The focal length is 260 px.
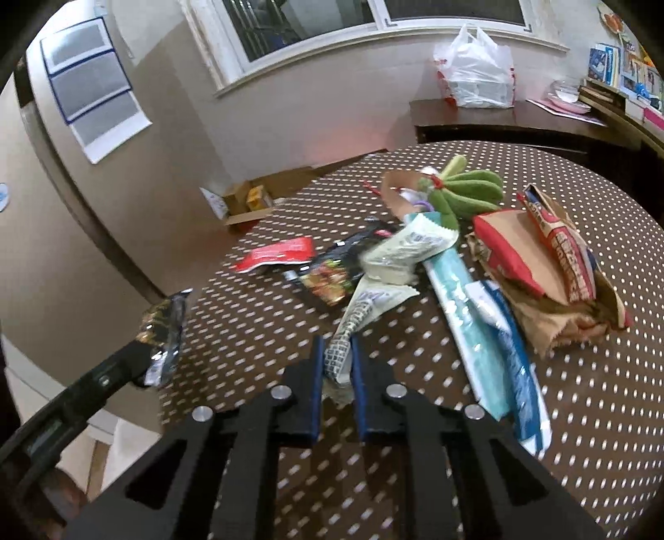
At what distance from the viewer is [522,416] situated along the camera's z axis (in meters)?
0.085

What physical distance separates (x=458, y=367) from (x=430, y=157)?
27.3 centimetres

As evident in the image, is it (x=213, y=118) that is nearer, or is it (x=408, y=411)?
(x=408, y=411)

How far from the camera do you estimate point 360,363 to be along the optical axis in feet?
0.308

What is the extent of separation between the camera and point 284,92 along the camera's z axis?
0.904 m

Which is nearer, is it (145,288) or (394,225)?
(394,225)

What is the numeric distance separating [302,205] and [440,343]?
0.731 feet

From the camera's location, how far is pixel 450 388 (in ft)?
0.394

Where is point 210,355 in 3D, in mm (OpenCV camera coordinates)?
(-100, 63, 183)

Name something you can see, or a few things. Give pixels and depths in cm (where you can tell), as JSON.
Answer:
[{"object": "blue-and-teal packet", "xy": [480, 325], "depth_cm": 12.9}, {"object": "green plush", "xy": [465, 190], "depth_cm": 17.7}, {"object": "table", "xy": [588, 429]}, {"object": "pale green printed wrapper", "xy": [366, 307], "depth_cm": 13.3}]

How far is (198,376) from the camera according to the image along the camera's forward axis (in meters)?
0.172

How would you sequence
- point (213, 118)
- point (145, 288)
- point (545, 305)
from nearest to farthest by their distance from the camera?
point (545, 305)
point (145, 288)
point (213, 118)

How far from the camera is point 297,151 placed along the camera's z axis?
1.138m

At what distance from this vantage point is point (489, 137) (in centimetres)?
52.1

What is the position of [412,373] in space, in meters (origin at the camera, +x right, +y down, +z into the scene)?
(0.045, 0.054, 0.133)

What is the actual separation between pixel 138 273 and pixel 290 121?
91.0 cm

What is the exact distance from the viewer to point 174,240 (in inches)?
31.85

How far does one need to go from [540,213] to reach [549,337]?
0.254 ft
